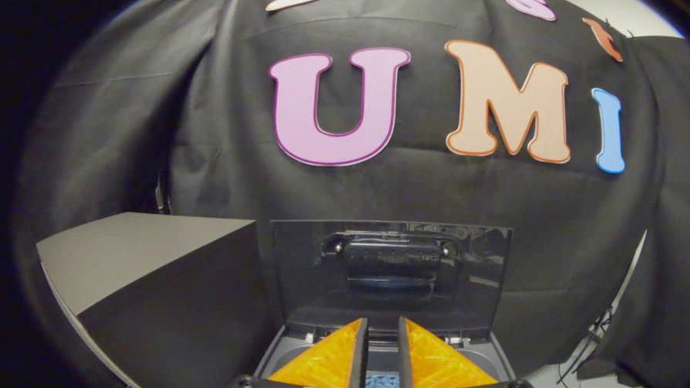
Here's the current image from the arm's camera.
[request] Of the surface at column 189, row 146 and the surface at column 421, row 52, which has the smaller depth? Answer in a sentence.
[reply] Of the surface at column 189, row 146 and the surface at column 421, row 52, the lower depth value goes to the surface at column 421, row 52.
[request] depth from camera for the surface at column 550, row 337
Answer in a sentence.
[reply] The surface at column 550, row 337 lies at roughly 47.4 cm from the camera.
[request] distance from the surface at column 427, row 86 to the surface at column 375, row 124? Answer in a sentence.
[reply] distance from the surface at column 427, row 86 to the surface at column 375, row 124 is roughly 13.7 cm
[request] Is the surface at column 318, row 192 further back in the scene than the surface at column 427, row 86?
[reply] Yes.
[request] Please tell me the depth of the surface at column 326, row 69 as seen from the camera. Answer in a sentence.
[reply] The distance from the camera to the surface at column 326, row 69 is 48.7 cm.
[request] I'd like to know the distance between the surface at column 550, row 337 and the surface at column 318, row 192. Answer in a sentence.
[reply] As the crow flies, the surface at column 550, row 337 to the surface at column 318, row 192 is 86.8 cm.
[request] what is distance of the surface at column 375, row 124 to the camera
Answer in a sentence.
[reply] The distance from the camera to the surface at column 375, row 124 is 48.4 cm.
